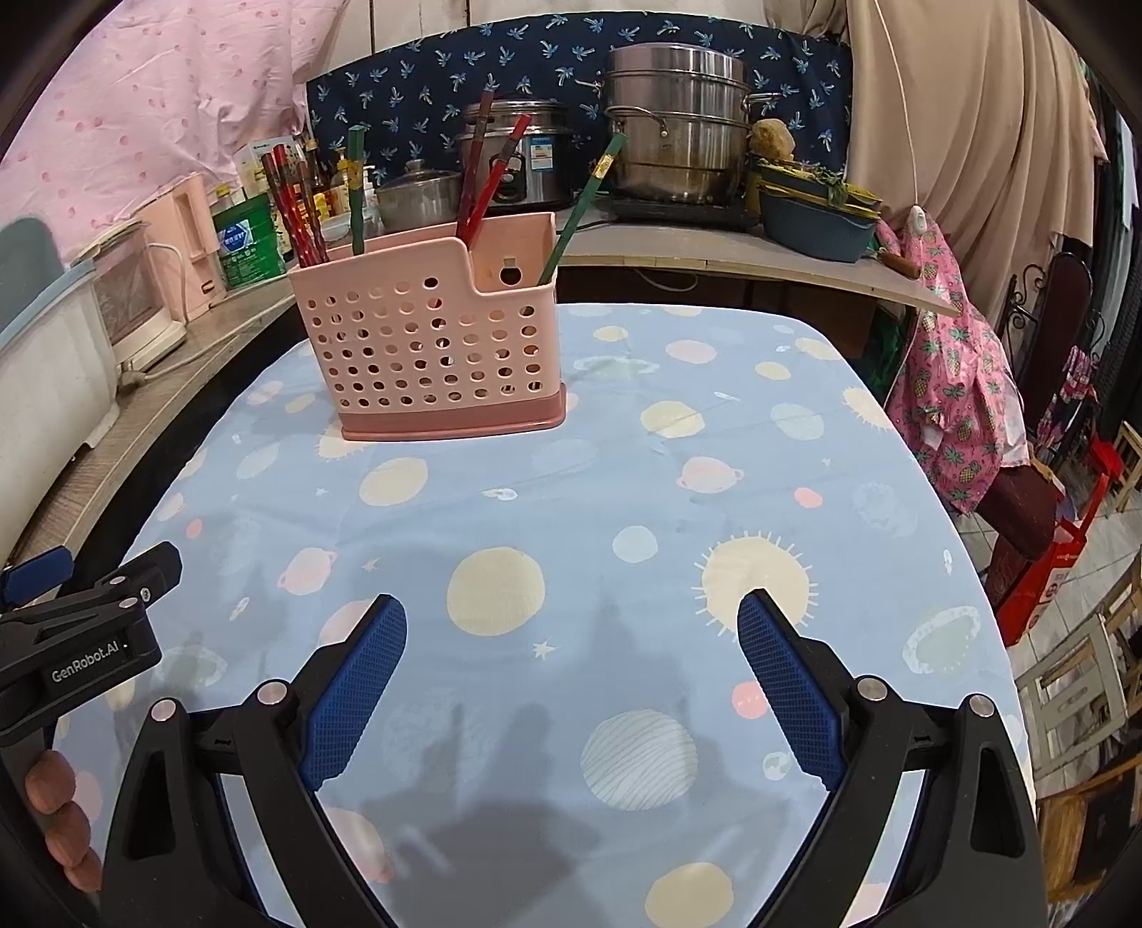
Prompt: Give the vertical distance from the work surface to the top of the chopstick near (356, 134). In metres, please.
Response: Its top is 0.22 metres up.

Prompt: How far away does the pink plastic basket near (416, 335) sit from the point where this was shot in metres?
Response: Approximately 0.27 metres.

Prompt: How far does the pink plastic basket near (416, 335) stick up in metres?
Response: It stands 0.14 metres high.

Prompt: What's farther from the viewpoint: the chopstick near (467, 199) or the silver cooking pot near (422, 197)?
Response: That's the silver cooking pot.

